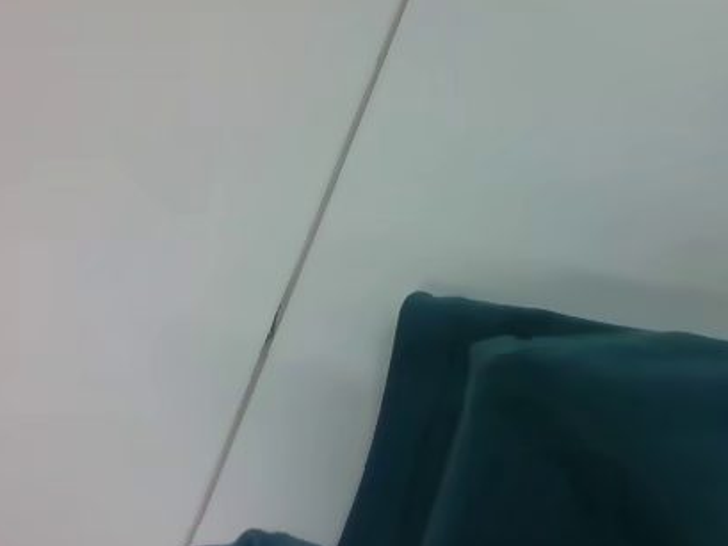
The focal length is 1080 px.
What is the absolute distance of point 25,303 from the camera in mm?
480

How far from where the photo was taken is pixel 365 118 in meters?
0.42

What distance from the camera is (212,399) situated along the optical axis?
416mm

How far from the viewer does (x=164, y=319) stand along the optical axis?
440 mm

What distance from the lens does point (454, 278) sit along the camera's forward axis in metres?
0.38

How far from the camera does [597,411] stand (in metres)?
0.32

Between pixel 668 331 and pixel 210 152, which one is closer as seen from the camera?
pixel 668 331

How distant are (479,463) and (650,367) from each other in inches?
2.43

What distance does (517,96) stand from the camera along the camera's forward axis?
393 mm

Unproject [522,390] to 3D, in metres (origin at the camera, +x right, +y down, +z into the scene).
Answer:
(0.049, 0.037, 0.334)

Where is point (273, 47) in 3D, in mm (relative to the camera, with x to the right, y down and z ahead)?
(-37, -93, 458)

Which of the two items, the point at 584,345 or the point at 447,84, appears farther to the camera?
the point at 447,84

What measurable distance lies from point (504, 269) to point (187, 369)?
13.5 centimetres

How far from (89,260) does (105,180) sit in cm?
3.7

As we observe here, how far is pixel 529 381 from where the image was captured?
1.091 feet

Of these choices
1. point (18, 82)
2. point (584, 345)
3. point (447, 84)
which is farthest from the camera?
point (18, 82)

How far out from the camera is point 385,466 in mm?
370

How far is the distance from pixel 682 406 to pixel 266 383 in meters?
0.16

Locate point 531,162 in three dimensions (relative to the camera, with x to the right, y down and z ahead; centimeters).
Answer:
(5.9, -3.9, 38.2)

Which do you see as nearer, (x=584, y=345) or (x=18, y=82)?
(x=584, y=345)

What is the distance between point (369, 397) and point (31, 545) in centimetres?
15.8

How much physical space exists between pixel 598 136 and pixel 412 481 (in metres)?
0.13

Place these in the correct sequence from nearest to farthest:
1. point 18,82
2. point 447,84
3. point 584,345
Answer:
1. point 584,345
2. point 447,84
3. point 18,82
